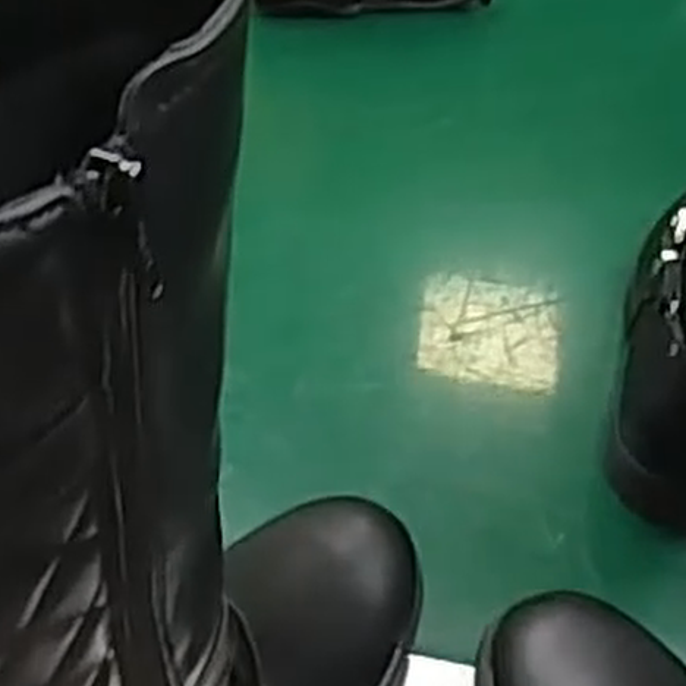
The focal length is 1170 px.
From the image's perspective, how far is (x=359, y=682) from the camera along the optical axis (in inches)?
16.55

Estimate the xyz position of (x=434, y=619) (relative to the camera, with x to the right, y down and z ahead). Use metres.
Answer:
(0.039, 0.118, 0.514)

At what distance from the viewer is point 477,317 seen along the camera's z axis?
2.058ft

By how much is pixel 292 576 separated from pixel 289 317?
198 millimetres

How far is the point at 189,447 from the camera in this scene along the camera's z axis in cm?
26.6

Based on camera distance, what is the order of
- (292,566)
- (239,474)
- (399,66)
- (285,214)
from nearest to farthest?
(292,566) → (239,474) → (285,214) → (399,66)

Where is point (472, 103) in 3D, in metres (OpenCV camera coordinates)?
(0.085, -0.157, 0.767)

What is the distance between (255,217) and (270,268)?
0.043 m

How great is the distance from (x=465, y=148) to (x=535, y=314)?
0.154 meters

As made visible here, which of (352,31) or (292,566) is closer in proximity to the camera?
(292,566)

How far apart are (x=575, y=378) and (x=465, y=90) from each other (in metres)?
0.253

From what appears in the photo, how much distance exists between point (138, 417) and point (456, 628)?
1.060 ft

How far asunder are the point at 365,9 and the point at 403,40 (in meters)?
0.041

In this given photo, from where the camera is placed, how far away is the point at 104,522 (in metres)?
0.228

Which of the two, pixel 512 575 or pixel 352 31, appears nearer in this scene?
pixel 512 575

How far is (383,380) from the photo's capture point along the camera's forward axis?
0.594m

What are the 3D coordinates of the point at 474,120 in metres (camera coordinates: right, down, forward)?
(0.084, -0.144, 0.757)

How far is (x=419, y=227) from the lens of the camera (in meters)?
0.681

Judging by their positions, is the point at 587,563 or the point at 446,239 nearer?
the point at 587,563

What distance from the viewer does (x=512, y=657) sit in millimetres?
426

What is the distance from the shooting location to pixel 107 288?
0.186 m

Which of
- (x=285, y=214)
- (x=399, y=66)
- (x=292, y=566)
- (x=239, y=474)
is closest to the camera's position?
(x=292, y=566)

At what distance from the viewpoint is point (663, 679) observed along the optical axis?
16.64 inches
